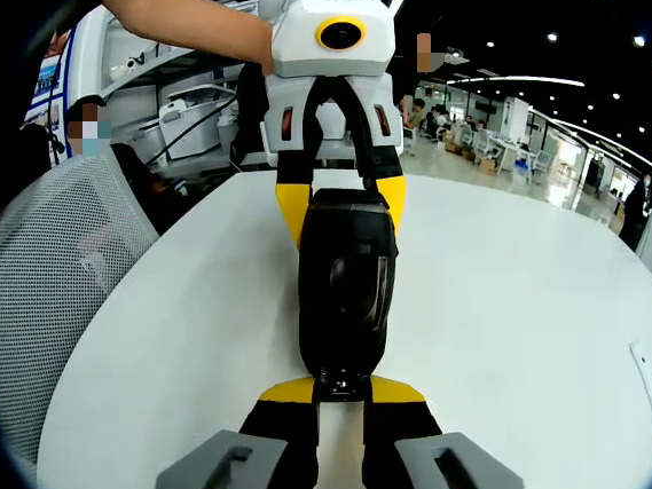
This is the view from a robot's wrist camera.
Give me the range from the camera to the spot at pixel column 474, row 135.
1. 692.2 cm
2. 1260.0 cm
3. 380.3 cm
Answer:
3
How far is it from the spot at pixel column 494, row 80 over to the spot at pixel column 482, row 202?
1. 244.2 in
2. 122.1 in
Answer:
1
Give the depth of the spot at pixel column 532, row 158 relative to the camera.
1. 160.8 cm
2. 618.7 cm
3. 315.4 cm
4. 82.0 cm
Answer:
3
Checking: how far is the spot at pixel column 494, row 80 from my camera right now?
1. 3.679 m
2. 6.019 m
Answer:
1
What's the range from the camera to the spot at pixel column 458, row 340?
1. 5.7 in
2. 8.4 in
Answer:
1
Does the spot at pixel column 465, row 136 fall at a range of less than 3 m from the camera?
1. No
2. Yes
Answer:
1
